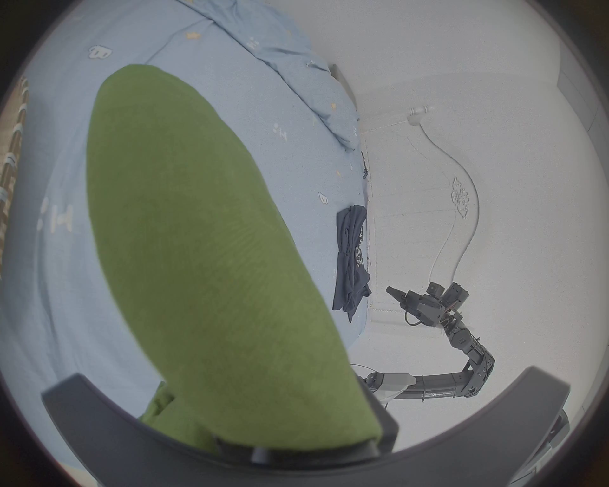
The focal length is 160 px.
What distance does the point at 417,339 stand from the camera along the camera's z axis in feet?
2.239

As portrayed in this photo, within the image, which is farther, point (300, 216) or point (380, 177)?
point (380, 177)

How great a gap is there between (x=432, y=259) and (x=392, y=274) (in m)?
0.228

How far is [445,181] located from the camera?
27.76 inches

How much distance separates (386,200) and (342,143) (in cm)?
43.4

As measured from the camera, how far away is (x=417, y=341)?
0.679 meters

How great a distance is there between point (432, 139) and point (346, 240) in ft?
3.055

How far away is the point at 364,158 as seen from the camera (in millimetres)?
966

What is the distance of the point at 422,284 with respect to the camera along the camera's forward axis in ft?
2.391

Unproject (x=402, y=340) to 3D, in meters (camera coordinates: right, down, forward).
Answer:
(0.527, 0.523, 0.724)

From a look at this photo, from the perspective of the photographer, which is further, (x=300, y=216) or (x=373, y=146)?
(x=373, y=146)

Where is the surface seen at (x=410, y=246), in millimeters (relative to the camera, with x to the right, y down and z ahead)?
(573, 13, 790)

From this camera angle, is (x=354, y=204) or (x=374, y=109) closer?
(x=354, y=204)

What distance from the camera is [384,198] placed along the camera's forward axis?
2.996 ft

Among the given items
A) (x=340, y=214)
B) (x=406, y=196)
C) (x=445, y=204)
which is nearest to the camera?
(x=340, y=214)

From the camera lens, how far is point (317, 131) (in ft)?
1.682

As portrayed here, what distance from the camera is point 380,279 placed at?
2.839 ft

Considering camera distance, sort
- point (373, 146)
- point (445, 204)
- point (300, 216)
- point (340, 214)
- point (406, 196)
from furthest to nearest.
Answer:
point (373, 146) → point (406, 196) → point (445, 204) → point (340, 214) → point (300, 216)

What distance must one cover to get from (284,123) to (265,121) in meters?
0.077

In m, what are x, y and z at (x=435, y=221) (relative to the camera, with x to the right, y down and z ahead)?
(0.693, -0.121, 0.727)

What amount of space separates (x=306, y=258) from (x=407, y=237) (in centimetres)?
68.7

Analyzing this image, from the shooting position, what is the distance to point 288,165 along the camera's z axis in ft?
1.204

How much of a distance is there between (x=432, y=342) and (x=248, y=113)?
115.5cm
